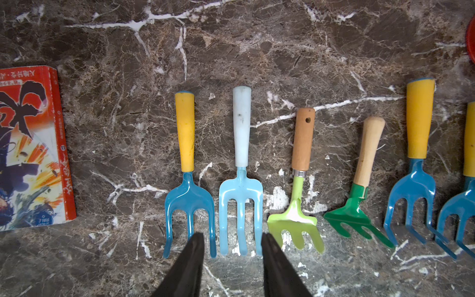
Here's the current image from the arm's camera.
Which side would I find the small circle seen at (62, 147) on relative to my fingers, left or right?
Left
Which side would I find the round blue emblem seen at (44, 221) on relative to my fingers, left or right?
Left
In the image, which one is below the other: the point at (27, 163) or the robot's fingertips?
The robot's fingertips
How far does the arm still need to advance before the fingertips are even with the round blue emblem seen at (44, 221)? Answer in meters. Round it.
0.10 m
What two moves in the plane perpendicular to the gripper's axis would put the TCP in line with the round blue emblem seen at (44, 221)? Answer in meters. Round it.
Left by 0.26 m, then down by 0.10 m
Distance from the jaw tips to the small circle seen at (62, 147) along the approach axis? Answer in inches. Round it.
6 in
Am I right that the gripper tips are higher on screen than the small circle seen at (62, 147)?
No
